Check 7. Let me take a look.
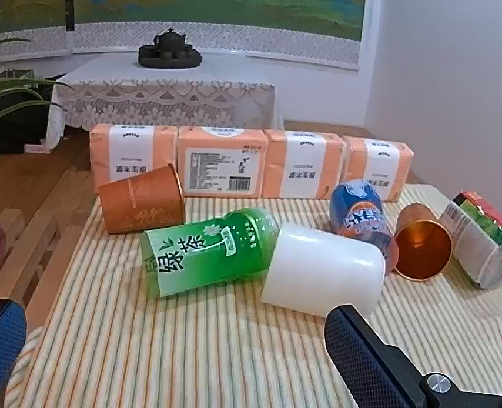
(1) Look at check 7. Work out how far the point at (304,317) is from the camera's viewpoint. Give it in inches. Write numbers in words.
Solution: twelve inches
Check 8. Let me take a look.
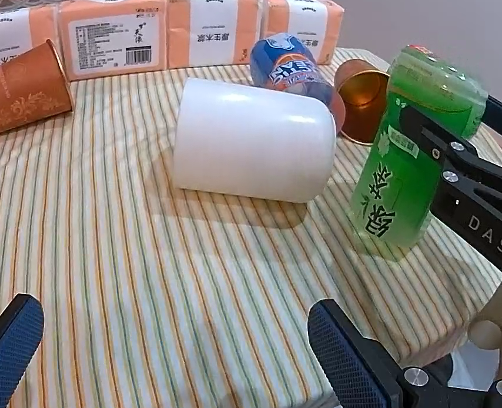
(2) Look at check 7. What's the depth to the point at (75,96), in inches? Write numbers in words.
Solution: thirty-nine inches
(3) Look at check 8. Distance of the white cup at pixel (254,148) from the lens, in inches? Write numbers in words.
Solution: eight inches
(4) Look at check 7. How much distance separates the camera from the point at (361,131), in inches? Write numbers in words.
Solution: seventy-five inches
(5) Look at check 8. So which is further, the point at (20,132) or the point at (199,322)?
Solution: the point at (20,132)
